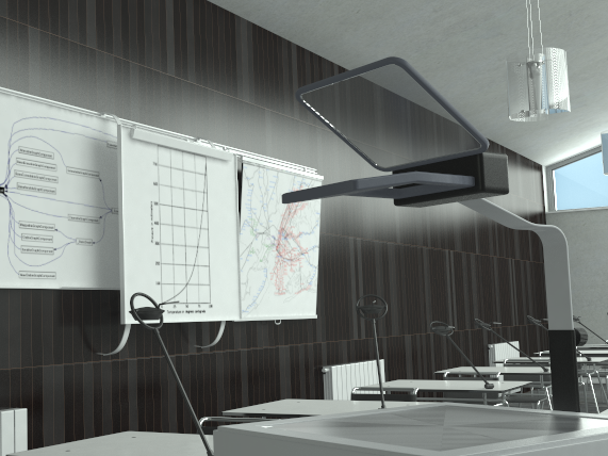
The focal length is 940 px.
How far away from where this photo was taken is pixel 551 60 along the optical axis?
558 cm

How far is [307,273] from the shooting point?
23.4 feet

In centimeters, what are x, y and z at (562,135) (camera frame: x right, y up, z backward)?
(350, 125, -1310)

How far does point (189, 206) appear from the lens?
5582 mm

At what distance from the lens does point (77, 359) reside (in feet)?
16.2

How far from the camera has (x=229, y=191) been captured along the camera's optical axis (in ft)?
19.7

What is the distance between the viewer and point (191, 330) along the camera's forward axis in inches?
232

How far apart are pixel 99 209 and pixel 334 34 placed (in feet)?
10.4

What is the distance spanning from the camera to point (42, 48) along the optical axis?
16.1 feet

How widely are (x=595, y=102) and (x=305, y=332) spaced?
6364 millimetres

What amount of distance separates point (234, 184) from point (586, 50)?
208 inches

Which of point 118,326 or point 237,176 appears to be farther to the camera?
point 237,176

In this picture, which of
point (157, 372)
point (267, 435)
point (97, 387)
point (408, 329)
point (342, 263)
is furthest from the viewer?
point (408, 329)

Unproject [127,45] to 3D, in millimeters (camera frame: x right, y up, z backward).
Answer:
(-1052, 1087, -5571)

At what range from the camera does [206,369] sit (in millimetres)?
6005

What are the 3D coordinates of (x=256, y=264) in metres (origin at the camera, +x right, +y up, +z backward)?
(-0.33, -0.25, -6.47)

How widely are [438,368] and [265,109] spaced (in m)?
3.97

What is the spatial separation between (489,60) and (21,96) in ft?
18.7

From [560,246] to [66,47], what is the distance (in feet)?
12.8

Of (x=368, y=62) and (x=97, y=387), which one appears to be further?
(x=368, y=62)

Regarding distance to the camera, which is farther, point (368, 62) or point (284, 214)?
point (368, 62)

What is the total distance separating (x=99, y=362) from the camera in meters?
5.09

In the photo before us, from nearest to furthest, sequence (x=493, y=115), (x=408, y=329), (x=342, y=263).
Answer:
(x=342, y=263) < (x=408, y=329) < (x=493, y=115)
